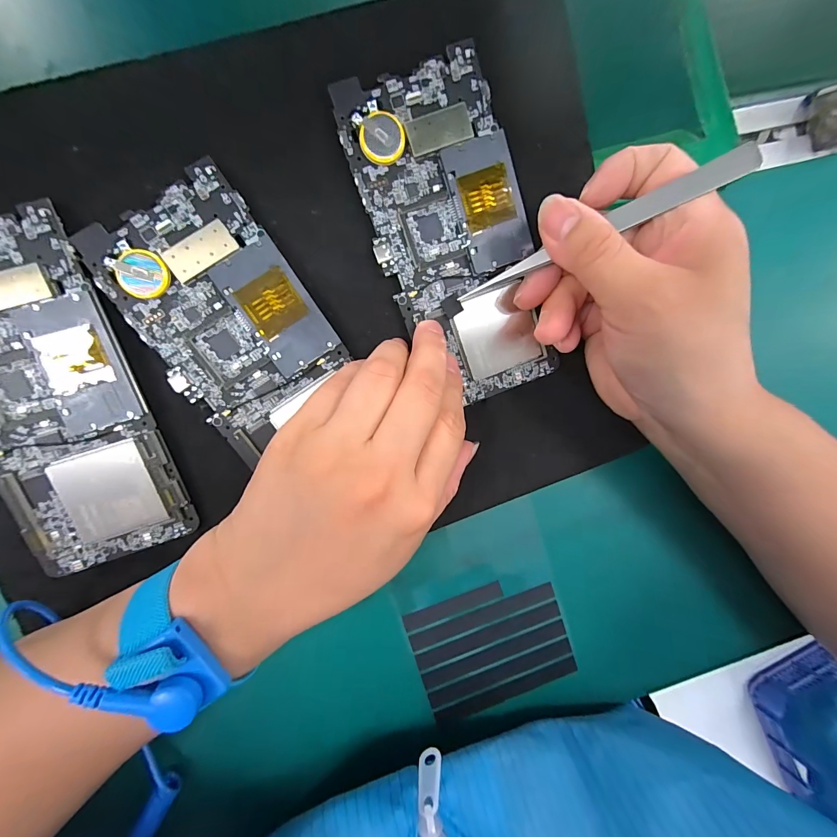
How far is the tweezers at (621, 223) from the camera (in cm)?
16.3
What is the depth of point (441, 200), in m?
0.179
